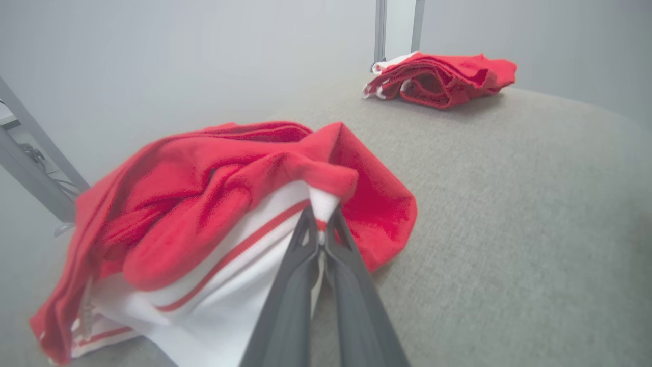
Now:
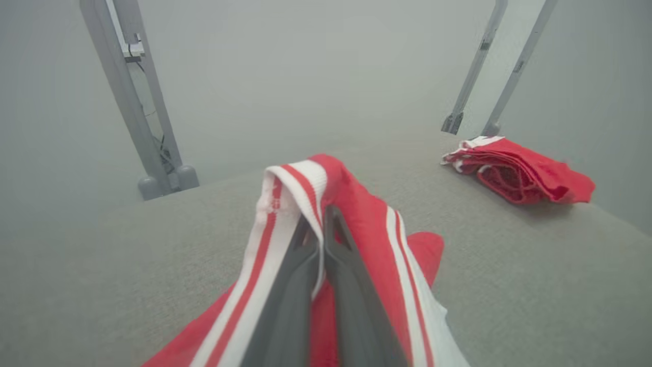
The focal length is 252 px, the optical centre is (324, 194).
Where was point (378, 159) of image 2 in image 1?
[297, 114]
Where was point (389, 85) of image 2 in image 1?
[300, 47]
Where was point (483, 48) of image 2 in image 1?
out of view
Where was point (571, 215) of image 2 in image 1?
[503, 102]
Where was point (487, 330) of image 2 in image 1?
[444, 235]
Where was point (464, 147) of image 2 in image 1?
[379, 70]
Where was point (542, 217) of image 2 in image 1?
[475, 113]
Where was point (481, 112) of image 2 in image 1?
[401, 51]
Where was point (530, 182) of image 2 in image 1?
[449, 78]
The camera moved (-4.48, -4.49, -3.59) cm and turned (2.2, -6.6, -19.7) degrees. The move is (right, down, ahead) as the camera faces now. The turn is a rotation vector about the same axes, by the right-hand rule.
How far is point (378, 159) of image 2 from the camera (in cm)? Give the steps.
Same point in image 1: (297, 114)
Lens distortion: small
With the camera's turn undone = (297, 114) rotated by (-2.2, 6.6, 19.7) degrees = (352, 125)
Disparity in y = 125 - 159 = -34 px
Pixels from centre = 125 - 194 = -69 px
Depth = (focal length × move down - pixels from centre × move ahead) / disparity = (252 × (-4.49) - (-69) × (-3.59)) / (-34) = (-1131.48 - 247.71) / (-34) = -1379.19 / (-34) = 40.6 cm
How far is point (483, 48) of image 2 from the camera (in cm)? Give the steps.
Same point in image 1: out of view, so can't triangulate
Depth ≈ 83.2 cm
